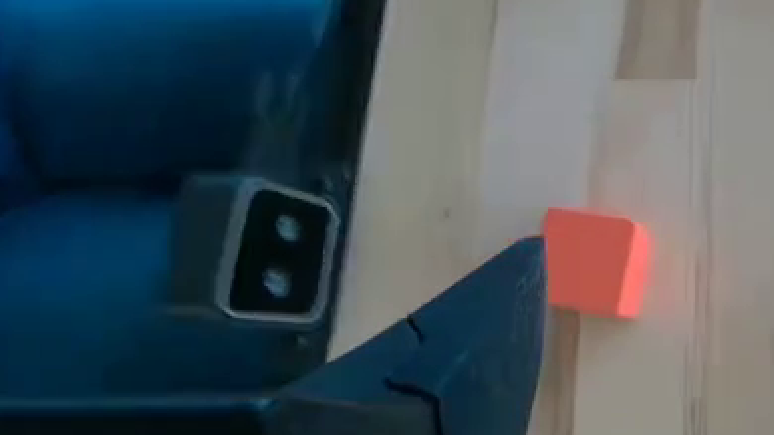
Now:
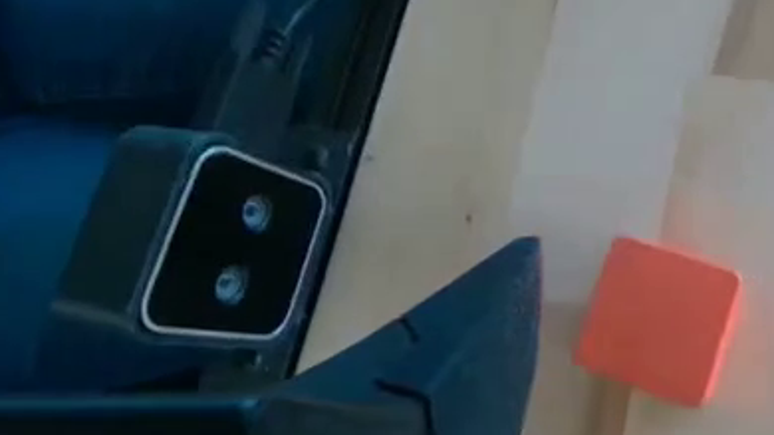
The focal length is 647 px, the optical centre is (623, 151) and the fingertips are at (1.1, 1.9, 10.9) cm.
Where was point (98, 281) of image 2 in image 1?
[189, 287]
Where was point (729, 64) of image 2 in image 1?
[627, 70]
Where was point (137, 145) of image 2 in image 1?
[199, 190]
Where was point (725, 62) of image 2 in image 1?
[624, 69]
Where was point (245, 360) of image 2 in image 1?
[291, 340]
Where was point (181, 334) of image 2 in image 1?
[250, 319]
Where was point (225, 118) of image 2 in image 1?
[257, 162]
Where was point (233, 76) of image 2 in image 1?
[258, 133]
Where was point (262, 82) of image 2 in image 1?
[278, 133]
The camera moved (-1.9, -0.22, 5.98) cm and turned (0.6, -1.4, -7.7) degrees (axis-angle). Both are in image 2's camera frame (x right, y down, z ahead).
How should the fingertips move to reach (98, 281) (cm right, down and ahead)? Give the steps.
In image 1: (189, 287)
Lens distortion: small
With the camera's turn undone = (189, 287) rotated by (-0.6, 1.4, 7.7) degrees = (196, 234)
Disparity in x = 196 − 98 = 98 px
Pixels from centre = 196 − 623 = -427 px
Depth = (focal length × move right − pixels from centre × move ahead) / disparity = (647 × (-1.9) − (-427) × 5.98) / 98 = (-1229.3 − (-2553.46)) / 98 = 1324.16 / 98 = 13.5 cm
Right of the camera = (x − centre x) × depth / focal length = (98 − 623) × 13.5 / 647 = -11.0 cm
Down from the camera = (y − centre y) × depth / focal length = (281 − 151) × 13.5 / 647 = 2.7 cm
From the fingertips = (right, down, depth) − fingertips = (-11.0, 2.7, 13.5) − (1.1, 1.9, 10.9) = (-12.1, 0.8, 2.6) cm
If I closed now, would that point be between the fingertips? no
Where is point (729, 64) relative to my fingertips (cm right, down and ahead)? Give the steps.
In image 1: (627, 70)
Lens distortion: small
With the camera's turn undone = (627, 70) rotated by (-0.6, 1.4, 7.7) degrees = (653, 79)
Disparity in x = 653 − 729 = -76 px
Pixels from centre = 653 − 623 = 30 px
Depth = (focal length × move right − pixels from centre × move ahead) / disparity = (647 × (-1.9) − 30 × 5.98) / (-76) = (-1229.3 − 179.4) / (-76) = -1408.7 / (-76) = 18.5 cm
Right of the camera = (x − centre x) × depth / focal length = (729 − 623) × 18.5 / 647 = 3.0 cm
Down from the camera = (y − centre y) × depth / focal length = (64 − 151) × 18.5 / 647 = -2.5 cm
From the fingertips = (right, down, depth) − fingertips = (3.0, -2.5, 18.5) − (1.1, 1.9, 10.9) = (1.9, -4.4, 7.6) cm
If I closed now, would that point be between the fingertips? no
